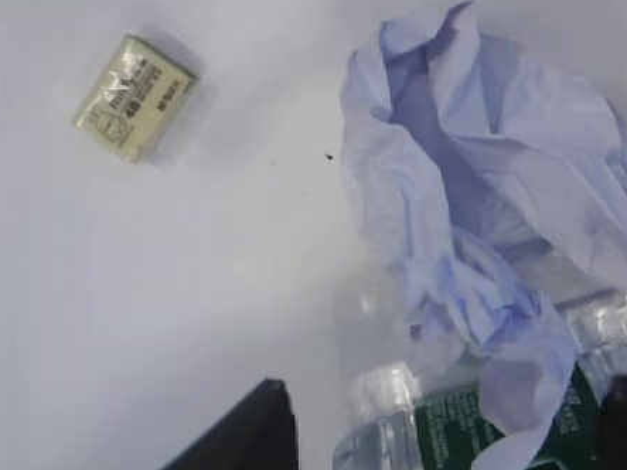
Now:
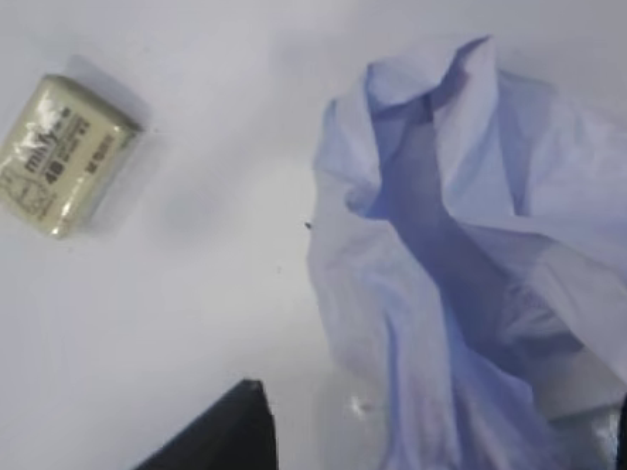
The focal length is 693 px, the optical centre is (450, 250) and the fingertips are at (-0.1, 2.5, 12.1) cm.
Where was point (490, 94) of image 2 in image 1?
[473, 43]
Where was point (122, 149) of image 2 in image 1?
[183, 93]
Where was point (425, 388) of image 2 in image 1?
[430, 227]
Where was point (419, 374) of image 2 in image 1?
[426, 221]
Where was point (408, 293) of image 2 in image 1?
[417, 174]
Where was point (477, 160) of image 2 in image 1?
[464, 93]
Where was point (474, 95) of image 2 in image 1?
[461, 45]
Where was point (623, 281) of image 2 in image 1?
[573, 177]
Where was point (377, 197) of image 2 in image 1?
[390, 116]
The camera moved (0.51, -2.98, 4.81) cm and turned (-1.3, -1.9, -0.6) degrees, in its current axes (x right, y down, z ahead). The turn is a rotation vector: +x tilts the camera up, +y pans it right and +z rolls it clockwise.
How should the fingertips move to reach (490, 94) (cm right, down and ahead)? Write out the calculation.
Same point in image 1: (473, 43)
Lens distortion: small
With the camera's turn undone = (473, 43) rotated by (1.3, 1.9, 0.6) degrees = (499, 26)
Shift in y = 26 - 94 = -68 px
Pixels from centre = 26 - 250 = -224 px
Depth = (focal length × move down - pixels from centre × move ahead) / shift = (693 × (-2.98) - (-224) × 4.81) / (-68) = (-2065.14 - (-1077.44)) / (-68) = -987.7 / (-68) = 14.5 cm
Right of the camera = (x - centre x) × depth / focal length = (490 - 450) × 14.5 / 693 = 0.8 cm
Down from the camera = (y - centre y) × depth / focal length = (94 - 250) × 14.5 / 693 = -3.3 cm
From the fingertips = (right, down, depth) - fingertips = (0.8, -3.3, 14.5) - (-0.1, 2.5, 12.1) = (0.9, -5.8, 2.4) cm
Between the fingers? no
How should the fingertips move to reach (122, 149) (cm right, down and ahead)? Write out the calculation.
Same point in image 1: (183, 93)
Lens distortion: small
With the camera's turn undone = (183, 93) rotated by (1.3, 1.9, 0.6) degrees = (209, 76)
Shift in x = 209 - 122 = 87 px
Pixels from centre = 209 - 450 = -241 px
Depth = (focal length × move right - pixels from centre × move ahead) / shift = (693 × 0.51 - (-241) × 4.81) / 87 = (353.43 - (-1159.21)) / 87 = 1512.64 / 87 = 17.4 cm
Right of the camera = (x - centre x) × depth / focal length = (122 - 450) × 17.4 / 693 = -8.2 cm
Down from the camera = (y - centre y) × depth / focal length = (149 - 250) × 17.4 / 693 = -2.5 cm
From the fingertips = (right, down, depth) - fingertips = (-8.2, -2.5, 17.4) - (-0.1, 2.5, 12.1) = (-8.1, -5.0, 5.3) cm
Between the fingers? no
